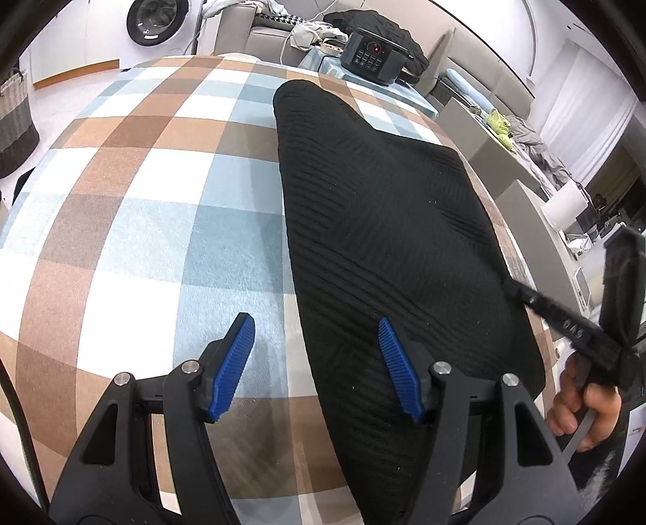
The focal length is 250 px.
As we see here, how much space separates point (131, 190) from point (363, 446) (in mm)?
243

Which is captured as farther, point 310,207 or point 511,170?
point 511,170

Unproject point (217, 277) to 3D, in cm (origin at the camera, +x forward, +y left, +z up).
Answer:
(15.1, 6.3, -1.4)

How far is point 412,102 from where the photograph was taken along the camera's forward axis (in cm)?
99.6

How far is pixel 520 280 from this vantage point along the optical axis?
0.292 meters

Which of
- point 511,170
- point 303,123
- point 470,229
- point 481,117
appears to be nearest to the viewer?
point 303,123

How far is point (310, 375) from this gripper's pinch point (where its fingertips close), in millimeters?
39

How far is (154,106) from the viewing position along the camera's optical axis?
0.222m

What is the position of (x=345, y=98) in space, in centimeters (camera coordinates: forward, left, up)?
(39.6, -5.7, 29.3)

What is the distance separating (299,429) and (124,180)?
0.230 metres

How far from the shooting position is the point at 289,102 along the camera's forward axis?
21.0 centimetres

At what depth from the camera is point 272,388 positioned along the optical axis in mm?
127

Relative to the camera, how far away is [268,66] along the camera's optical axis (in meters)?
0.390

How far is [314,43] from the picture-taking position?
1109 mm

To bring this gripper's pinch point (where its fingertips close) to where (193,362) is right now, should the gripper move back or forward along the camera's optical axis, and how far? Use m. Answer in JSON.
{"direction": "back", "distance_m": 0.057}

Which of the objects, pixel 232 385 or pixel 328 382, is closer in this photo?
pixel 232 385

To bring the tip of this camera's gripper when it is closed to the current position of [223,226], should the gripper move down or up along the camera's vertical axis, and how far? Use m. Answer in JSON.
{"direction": "up", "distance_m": 0.056}

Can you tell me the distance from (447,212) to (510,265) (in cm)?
18.1

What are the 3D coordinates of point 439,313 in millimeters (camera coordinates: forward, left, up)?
(162, -91, -42)

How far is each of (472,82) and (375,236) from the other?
3.525 meters

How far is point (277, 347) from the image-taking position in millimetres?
142

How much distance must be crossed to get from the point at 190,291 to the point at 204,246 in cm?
3.4

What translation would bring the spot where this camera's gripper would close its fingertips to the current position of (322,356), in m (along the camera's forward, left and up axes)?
(0.002, -0.005, -0.022)

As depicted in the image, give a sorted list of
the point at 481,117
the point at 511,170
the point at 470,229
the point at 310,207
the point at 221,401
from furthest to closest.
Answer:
the point at 481,117
the point at 511,170
the point at 470,229
the point at 310,207
the point at 221,401

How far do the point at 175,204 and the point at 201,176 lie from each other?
0.038 metres

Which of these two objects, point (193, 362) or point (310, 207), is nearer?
point (193, 362)

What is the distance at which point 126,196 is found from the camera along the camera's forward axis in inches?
6.07
